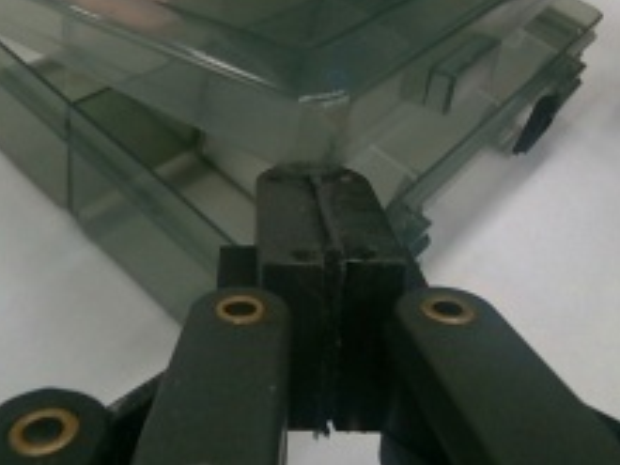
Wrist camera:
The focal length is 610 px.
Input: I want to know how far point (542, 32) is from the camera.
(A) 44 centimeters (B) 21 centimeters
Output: (B) 21 centimeters
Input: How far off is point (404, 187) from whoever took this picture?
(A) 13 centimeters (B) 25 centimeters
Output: (A) 13 centimeters
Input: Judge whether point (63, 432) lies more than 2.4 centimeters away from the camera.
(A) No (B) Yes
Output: (B) Yes
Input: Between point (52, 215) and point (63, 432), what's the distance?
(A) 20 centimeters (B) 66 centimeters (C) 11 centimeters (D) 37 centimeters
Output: (C) 11 centimeters
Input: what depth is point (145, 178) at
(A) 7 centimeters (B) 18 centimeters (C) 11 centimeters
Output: (C) 11 centimeters
